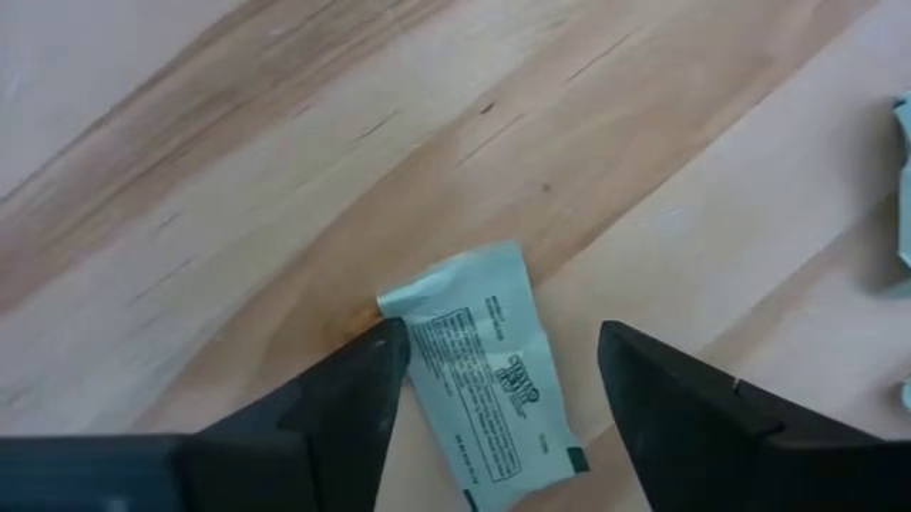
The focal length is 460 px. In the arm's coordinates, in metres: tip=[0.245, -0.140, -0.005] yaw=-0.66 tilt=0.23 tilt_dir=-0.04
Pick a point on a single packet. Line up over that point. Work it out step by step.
Single packet: pixel (484, 377)
Going straight down, the gripper lands at: (502, 340)
Error right in the image ≈ -0.006 m
Error up in the image ≈ -0.006 m
Image right, in the arm's axes = (cos(yaw), sin(yaw)) = (cos(-0.66), sin(-0.66)) = (0.790, -0.613)
Image up, in the arm's axes = (-sin(yaw), cos(yaw)) = (0.613, 0.790)
Move = error right × image right + error up × image up = -0.006 × (0.790, -0.613) + (-0.006) × (0.613, 0.790) = (-0.008, -0.001) m
Target = tip + move = (0.245, -0.140) + (-0.008, -0.001) = (0.237, -0.141) m
Distance to move = √((-0.008)² + (-0.001)²) = 0.008 m
Lined up to begin with (within 0.02 m)? 0.008 < 0.02, so yes
